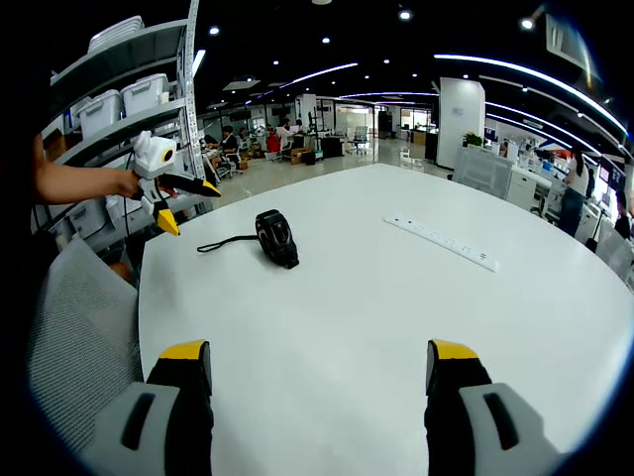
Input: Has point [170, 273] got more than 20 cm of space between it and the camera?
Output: Yep.
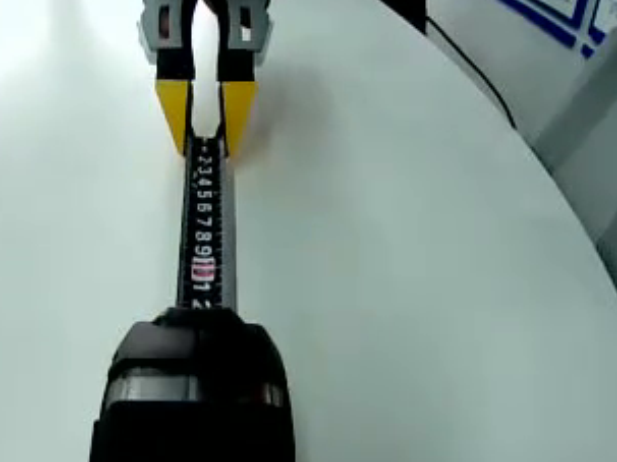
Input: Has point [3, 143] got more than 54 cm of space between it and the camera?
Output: Nope.
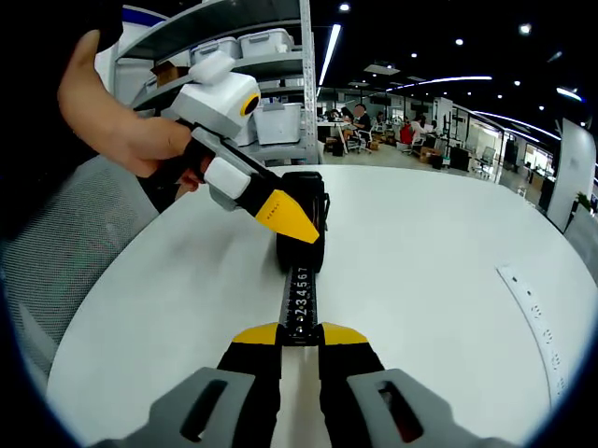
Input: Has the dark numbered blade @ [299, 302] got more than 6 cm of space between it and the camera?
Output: Yep.
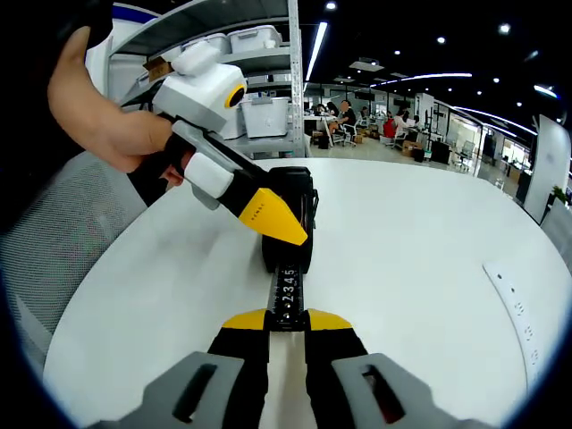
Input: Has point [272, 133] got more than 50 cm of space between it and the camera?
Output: Yep.
